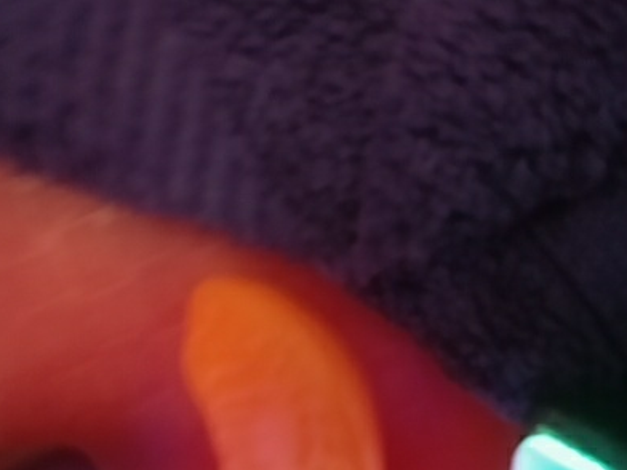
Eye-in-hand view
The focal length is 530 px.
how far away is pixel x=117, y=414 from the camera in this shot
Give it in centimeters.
I'd say 6.9 cm.

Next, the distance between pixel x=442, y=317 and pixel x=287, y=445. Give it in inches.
They're about 1.0 in apart.

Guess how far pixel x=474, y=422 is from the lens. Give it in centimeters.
Roughly 7.2 cm.

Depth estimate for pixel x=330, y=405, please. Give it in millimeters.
About 63 mm from the camera.

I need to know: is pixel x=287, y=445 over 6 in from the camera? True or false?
false

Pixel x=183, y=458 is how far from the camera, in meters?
The camera is 0.070 m from pixel x=183, y=458.

